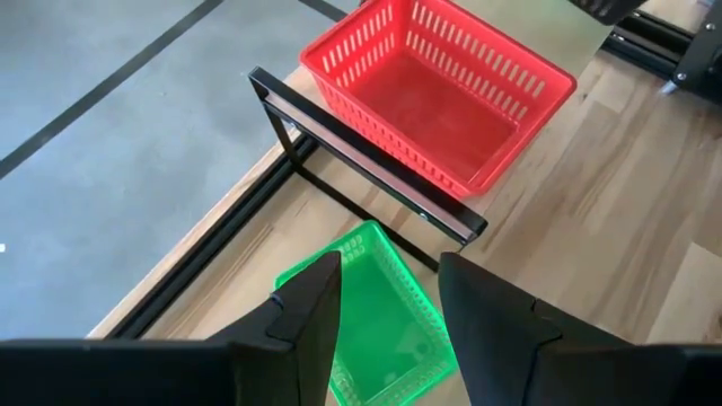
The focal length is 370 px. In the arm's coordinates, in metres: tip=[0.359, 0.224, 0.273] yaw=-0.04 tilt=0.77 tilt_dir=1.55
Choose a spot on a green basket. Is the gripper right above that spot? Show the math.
Green basket: pixel (378, 321)
Going straight down, the gripper lands at: (380, 341)
Error right in the picture: about -0.003 m
Error up in the picture: about 0.019 m
Picture right, in the arm's axes = (cos(yaw), sin(yaw)) = (cos(-0.04), sin(-0.04)) = (0.999, -0.040)
Picture up, in the arm's axes = (-sin(yaw), cos(yaw)) = (0.040, 0.999)
Move = error right * picture right + error up * picture up = -0.003 * (0.999, -0.040) + 0.019 * (0.040, 0.999) = (-0.002, 0.019) m
Target = tip + move = (0.359, 0.224) + (-0.002, 0.019) = (0.357, 0.243) m
Distance to move = sqrt((-0.002)^2 + 0.019^2) = 0.019 m
Lined up (within 0.02 m)? 0.019 < 0.02, so yes
